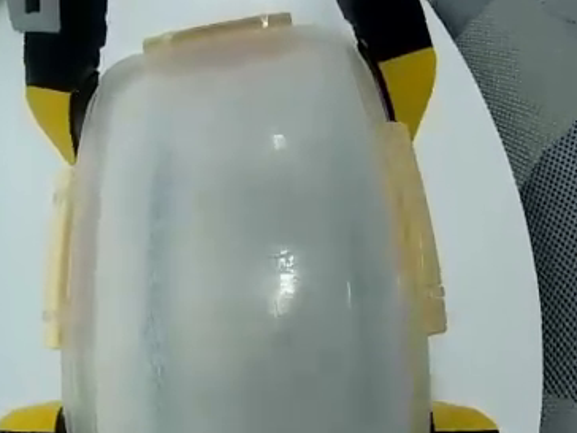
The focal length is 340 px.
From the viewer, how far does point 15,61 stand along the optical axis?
0.25m

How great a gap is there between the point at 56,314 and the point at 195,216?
53mm

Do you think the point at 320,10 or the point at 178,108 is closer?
the point at 178,108

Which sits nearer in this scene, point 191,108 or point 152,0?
point 191,108

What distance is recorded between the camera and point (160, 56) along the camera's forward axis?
113mm

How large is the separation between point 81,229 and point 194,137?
0.05 m

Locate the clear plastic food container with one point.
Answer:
[244, 319]

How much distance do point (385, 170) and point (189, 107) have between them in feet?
0.23

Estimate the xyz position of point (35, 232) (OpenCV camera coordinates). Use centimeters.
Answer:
(-16.5, 0.6, 17.5)

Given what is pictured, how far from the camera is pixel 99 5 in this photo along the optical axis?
0.272 feet

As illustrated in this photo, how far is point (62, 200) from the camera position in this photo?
93 millimetres

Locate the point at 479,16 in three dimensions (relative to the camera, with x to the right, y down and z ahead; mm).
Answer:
(163, -171, 212)

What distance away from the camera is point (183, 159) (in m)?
0.10

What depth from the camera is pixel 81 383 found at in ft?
0.25

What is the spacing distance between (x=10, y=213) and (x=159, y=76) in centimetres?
17.3

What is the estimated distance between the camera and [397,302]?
0.282 ft

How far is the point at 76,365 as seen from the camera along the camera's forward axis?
0.255 feet

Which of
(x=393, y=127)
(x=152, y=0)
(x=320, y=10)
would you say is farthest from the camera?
(x=152, y=0)
